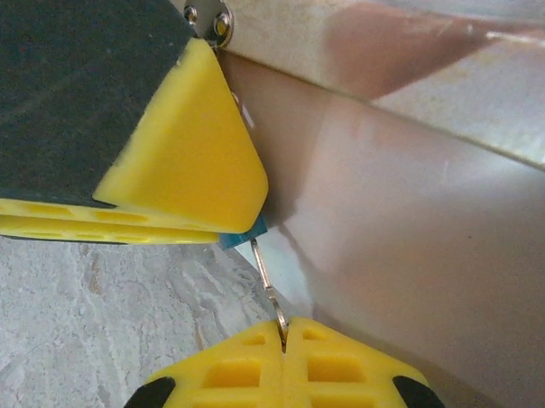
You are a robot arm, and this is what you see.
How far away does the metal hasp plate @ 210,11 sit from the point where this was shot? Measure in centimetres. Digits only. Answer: 9.1
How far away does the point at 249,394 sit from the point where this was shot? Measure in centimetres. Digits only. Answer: 5.9
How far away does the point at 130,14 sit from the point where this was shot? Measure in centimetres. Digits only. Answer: 5.9
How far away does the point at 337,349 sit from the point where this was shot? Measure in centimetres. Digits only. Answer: 7.3
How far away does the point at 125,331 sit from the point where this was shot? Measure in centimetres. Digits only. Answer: 20.5
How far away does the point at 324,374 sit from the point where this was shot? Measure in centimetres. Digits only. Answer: 7.3
